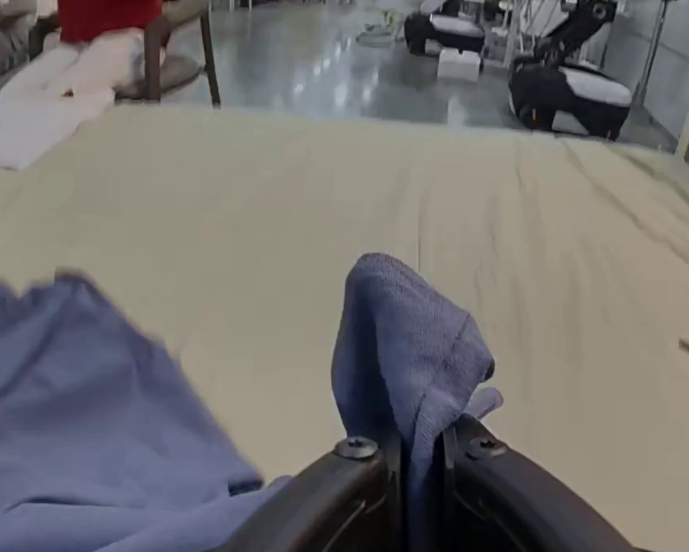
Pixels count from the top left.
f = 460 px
[request] How far away from the viewer does the spot at pixel (587, 269) sit? (in cm) Leave out the unit.
[reply] 48
[request] In this picture, how far from the camera is the spot at pixel (189, 429)? (in cm) Leave out the unit.
[reply] 32
[request] How far would I have to move to get from the spot at pixel (587, 269) to the spot at pixel (645, 95) in a straight line? (in cm) Leave out the unit.
[reply] 307
[request] What's the distance to the spot at pixel (517, 422) from the camera position? (in cm) Leave out the unit.
[reply] 33
[request] Depth ordering question: the spot at pixel (237, 2) in front of the spot at pixel (562, 97) relative to the camera?
[reply] No.
[request] I'd like the distance from the camera to the spot at pixel (645, 95). (in cm) Leave out the unit.
[reply] 259
[request] Not the pixel distance, the real one: how far is the spot at pixel (562, 97) from the spot at pixel (189, 429)? (in cm) Leave out the unit.
[reply] 231
